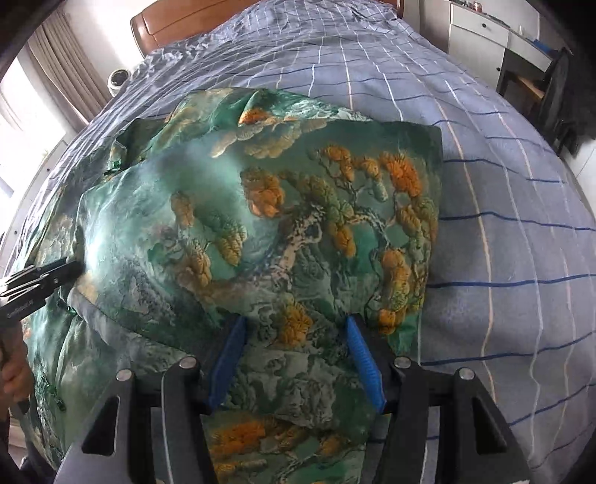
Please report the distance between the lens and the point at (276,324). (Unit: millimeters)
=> The range from the camera to the point at (276,324) is 100 millimeters.
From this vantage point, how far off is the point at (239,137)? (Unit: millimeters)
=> From where the picture was taken, the point at (239,137) is about 123 millimeters away.
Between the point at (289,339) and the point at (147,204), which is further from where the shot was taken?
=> In this photo, of the point at (147,204) and the point at (289,339), the more distant one is the point at (147,204).
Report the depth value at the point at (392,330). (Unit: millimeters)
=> Seen from the camera, the point at (392,330) lies at a depth of 103 millimeters.
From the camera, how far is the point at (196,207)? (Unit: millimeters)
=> The camera is separated from the point at (196,207) by 114 millimeters.
